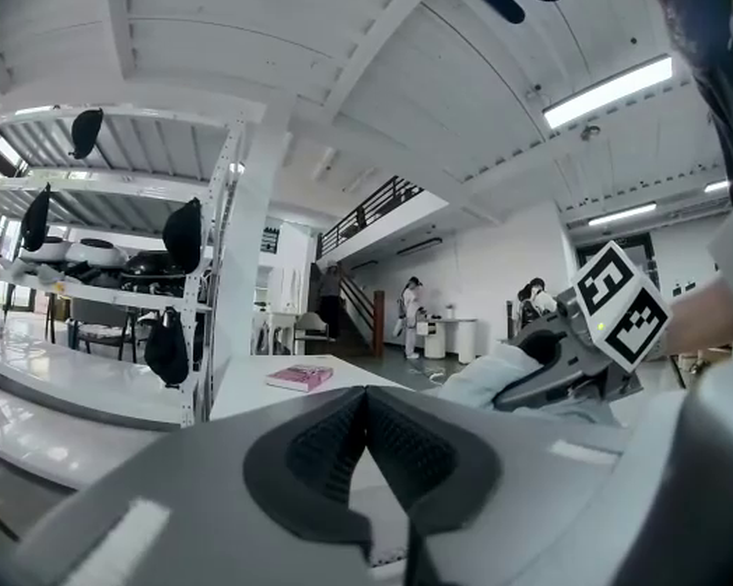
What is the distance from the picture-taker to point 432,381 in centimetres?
246.4

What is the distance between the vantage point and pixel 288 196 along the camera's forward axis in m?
6.252

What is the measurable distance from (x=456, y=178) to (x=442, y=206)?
1.580 ft

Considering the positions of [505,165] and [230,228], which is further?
[505,165]

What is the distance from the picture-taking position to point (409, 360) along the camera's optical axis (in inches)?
147.81

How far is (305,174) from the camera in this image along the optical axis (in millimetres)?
6395

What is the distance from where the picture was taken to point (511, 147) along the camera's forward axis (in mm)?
1839

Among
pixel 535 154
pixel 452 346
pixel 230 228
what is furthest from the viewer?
pixel 452 346

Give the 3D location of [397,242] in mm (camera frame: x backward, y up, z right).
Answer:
(-4977, 1222, 762)

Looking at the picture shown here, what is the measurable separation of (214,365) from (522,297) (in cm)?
305.7

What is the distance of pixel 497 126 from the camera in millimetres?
1605

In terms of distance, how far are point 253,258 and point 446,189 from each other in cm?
246.0

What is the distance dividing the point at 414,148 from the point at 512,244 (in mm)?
2364

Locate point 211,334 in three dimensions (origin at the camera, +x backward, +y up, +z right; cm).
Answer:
(-109.1, -25.8, -92.3)

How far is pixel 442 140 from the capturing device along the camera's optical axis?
1935mm

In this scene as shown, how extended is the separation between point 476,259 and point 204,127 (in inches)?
164.18

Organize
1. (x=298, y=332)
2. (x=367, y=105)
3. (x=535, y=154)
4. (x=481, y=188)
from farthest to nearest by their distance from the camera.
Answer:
(x=298, y=332) → (x=481, y=188) → (x=535, y=154) → (x=367, y=105)

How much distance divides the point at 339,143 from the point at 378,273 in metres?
4.468

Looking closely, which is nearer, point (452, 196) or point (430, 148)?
point (430, 148)

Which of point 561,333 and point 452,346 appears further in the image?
point 452,346

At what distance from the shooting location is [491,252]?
3469mm

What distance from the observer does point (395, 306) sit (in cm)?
537.7

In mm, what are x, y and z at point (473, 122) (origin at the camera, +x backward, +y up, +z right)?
(-1621, 1716, 1082)
